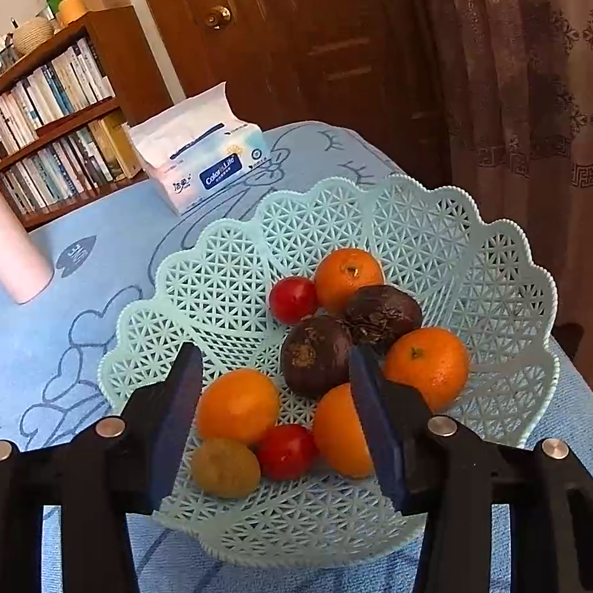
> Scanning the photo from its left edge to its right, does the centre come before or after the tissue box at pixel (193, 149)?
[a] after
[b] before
a
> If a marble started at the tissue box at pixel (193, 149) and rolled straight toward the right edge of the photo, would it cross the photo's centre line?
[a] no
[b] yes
b
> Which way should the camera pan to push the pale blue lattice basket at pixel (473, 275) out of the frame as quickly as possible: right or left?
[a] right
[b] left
b
